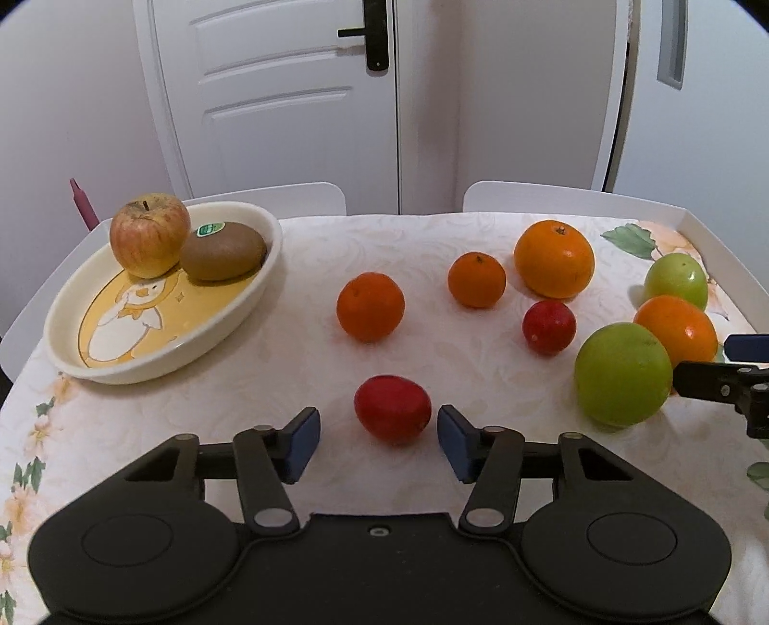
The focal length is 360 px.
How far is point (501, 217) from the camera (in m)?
0.299
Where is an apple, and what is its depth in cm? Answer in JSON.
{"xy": [150, 229], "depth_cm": 21.5}
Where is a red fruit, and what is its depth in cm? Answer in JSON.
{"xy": [393, 406], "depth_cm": 14.8}
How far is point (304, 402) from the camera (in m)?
0.177
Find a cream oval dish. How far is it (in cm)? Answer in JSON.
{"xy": [113, 328], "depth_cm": 21.4}
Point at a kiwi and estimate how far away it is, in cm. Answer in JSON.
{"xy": [225, 250], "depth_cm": 22.2}
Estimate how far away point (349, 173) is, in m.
1.118
